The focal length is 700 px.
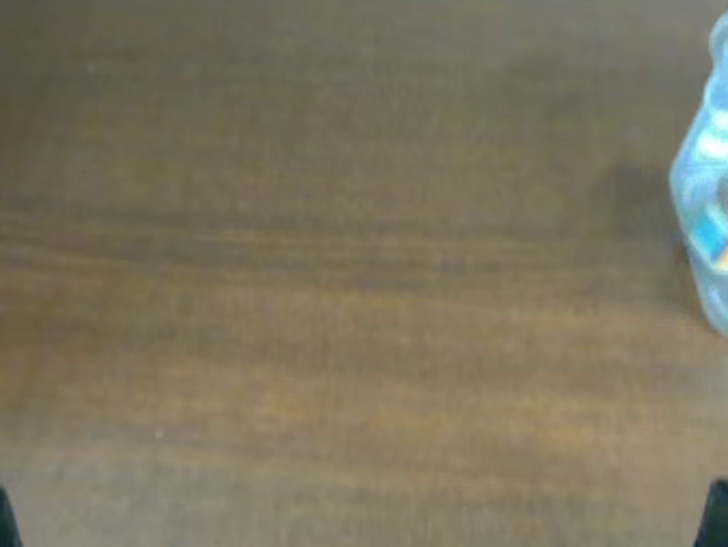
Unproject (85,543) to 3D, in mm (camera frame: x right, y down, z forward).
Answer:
(-119, 115, 298)

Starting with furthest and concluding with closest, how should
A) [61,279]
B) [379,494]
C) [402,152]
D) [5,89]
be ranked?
[5,89]
[402,152]
[61,279]
[379,494]

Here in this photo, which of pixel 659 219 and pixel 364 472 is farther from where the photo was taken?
pixel 659 219

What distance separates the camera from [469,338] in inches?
13.56

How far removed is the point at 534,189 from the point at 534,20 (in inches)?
5.55

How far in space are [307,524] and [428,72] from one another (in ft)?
0.912

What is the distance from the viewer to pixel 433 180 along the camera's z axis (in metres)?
0.395

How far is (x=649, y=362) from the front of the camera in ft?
1.103

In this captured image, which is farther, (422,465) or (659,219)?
(659,219)

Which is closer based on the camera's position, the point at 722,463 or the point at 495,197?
the point at 722,463

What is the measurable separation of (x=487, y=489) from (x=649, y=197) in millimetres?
189

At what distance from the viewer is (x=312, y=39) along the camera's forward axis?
45.5 centimetres

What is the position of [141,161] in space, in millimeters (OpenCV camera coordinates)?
(-128, -65, 405)

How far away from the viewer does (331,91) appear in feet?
1.412

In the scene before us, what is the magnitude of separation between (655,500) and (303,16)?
0.357 metres

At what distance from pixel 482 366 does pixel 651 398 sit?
0.261ft

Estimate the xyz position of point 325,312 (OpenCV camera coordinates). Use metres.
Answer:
(-0.019, 0.019, 0.353)

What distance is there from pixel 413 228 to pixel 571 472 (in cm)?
14.7

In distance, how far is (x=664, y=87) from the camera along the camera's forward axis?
1.406ft

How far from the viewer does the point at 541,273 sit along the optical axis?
1.190 feet

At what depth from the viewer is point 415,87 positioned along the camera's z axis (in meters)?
0.432

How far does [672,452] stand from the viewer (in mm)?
314

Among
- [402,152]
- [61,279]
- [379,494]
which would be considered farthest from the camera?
[402,152]
